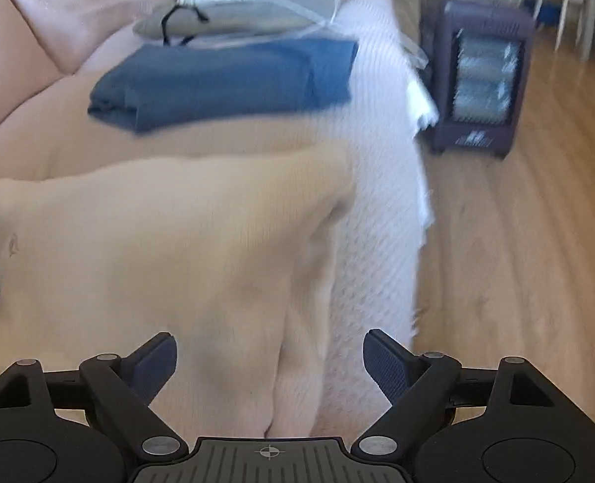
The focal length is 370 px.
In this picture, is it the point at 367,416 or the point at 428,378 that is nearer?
the point at 428,378

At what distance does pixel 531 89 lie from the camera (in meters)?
1.210

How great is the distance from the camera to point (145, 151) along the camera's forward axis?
312mm

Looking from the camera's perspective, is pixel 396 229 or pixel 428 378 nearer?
pixel 428 378

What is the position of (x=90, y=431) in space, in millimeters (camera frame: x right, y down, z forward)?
(-34, 32, 49)

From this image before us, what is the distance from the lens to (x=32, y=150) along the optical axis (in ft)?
1.226

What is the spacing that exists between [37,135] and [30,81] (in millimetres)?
220

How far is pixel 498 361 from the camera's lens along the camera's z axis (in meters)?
0.531

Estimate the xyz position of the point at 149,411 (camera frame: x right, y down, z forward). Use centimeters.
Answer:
(-2.7, 3.1, 5.9)

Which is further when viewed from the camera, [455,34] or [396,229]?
[455,34]

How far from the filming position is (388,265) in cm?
24.5

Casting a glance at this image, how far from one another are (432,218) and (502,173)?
0.956ft

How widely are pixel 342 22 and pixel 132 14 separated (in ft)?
1.892

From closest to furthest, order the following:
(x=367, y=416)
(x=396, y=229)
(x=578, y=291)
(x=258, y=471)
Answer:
1. (x=258, y=471)
2. (x=367, y=416)
3. (x=396, y=229)
4. (x=578, y=291)

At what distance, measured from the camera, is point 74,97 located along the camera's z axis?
1.507 ft

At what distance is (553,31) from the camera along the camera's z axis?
1870mm

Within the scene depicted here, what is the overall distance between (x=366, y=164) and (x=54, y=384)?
0.846 ft

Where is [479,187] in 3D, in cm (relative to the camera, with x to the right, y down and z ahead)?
(44.5, -13.1, 81.7)

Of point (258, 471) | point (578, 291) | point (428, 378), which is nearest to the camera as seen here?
point (258, 471)

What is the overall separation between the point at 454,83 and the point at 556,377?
2.144 feet

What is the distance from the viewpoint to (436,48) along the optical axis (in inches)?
28.15

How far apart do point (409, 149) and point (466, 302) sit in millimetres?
387

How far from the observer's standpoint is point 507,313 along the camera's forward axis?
23.13 inches
